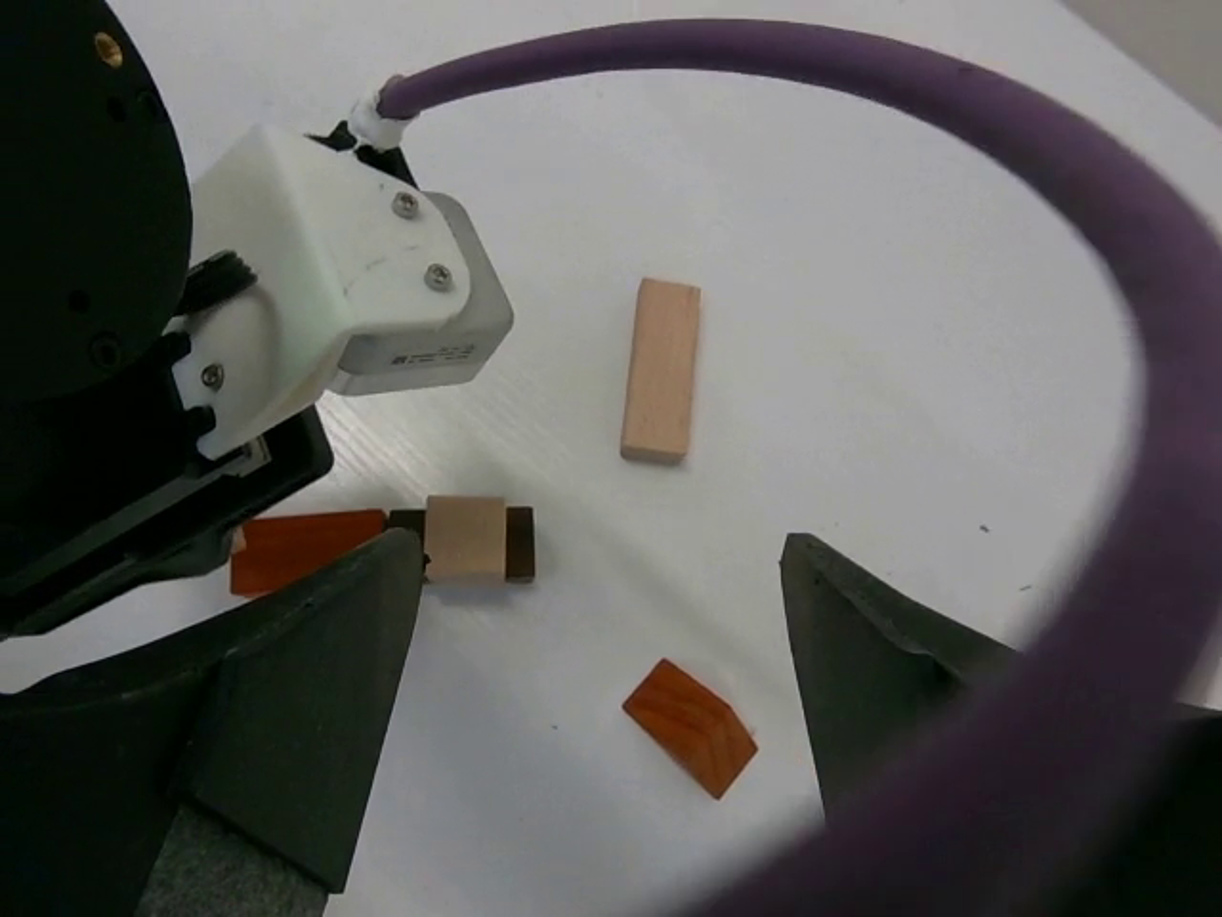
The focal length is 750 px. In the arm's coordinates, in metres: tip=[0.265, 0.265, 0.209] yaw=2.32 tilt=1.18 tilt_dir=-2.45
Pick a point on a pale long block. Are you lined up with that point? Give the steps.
Pale long block: at (655, 434)
Spot straight below the gripper: (557, 626)
Offset right in the image ≈ 0.041 m
Offset up in the image ≈ 0.087 m
Image right, in the arm's axes = (cos(yaw), sin(yaw)) = (cos(2.32), sin(2.32)) = (-0.681, 0.732)
Image up, in the arm's axes = (-sin(yaw), cos(yaw)) = (-0.732, -0.681)
Move = offset right · image right + offset up · image up = 0.041 · (-0.681, 0.732) + 0.087 · (-0.732, -0.681) = (-0.092, -0.029) m
New position = tip + move = (0.265, 0.265) + (-0.092, -0.029) = (0.173, 0.236) m
Length of the move = √((-0.092)² + (-0.029)²) = 0.096 m
Lined up (within 0.02 m)? 0.096 ≥ 0.02, so no
